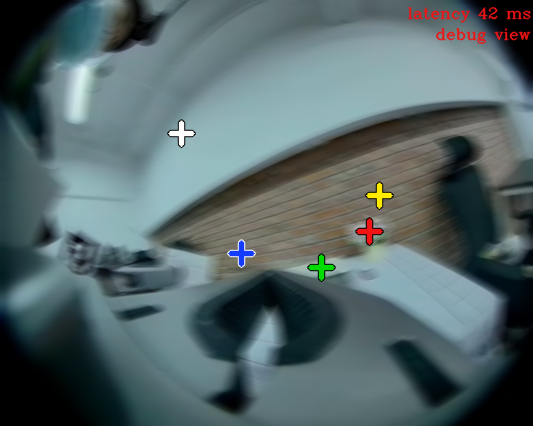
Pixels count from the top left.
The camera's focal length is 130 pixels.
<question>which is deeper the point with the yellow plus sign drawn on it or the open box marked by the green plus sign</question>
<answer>point with the yellow plus sign drawn on it</answer>
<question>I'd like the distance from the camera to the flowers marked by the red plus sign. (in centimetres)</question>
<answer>45.9</answer>
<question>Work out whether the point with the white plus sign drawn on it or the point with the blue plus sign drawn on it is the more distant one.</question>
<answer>point with the white plus sign drawn on it</answer>
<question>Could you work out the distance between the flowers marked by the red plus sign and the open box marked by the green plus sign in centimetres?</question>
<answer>26.6</answer>
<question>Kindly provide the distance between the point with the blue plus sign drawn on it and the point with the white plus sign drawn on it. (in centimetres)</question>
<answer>161.9</answer>
